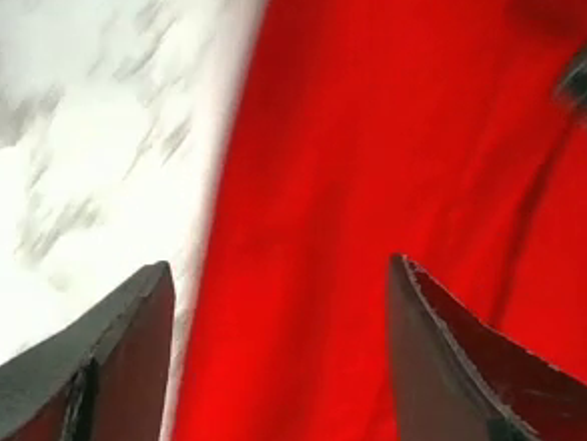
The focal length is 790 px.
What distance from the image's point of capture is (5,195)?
0.182m

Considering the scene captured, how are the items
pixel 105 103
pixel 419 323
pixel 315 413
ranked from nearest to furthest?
pixel 419 323 → pixel 105 103 → pixel 315 413

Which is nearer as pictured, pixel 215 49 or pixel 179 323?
pixel 215 49

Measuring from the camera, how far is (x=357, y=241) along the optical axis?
248 millimetres

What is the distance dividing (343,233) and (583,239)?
5.00 inches

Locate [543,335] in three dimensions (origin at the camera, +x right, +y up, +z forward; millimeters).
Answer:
(105, -48, 331)

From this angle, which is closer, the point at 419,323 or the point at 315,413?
the point at 419,323

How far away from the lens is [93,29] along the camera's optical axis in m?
0.178

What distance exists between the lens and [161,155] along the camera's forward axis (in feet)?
0.660

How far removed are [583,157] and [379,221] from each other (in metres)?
0.097

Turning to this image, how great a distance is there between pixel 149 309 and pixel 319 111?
4.39 inches

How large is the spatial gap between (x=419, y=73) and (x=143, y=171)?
0.089m

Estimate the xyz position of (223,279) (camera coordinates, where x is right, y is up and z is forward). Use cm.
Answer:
(-2.0, -1.7, 22.6)

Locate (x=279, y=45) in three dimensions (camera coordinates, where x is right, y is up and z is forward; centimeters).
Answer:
(-0.4, 4.6, 20.4)

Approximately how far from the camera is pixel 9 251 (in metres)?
0.188

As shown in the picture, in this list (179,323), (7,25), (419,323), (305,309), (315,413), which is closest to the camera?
(419,323)

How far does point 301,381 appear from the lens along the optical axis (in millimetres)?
259

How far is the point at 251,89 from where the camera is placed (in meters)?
0.207

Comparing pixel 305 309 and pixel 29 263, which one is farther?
pixel 305 309

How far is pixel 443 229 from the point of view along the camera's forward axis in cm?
26.9

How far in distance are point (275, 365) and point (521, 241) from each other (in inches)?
4.28

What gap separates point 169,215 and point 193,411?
0.065 m

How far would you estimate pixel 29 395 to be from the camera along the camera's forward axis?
0.084 m
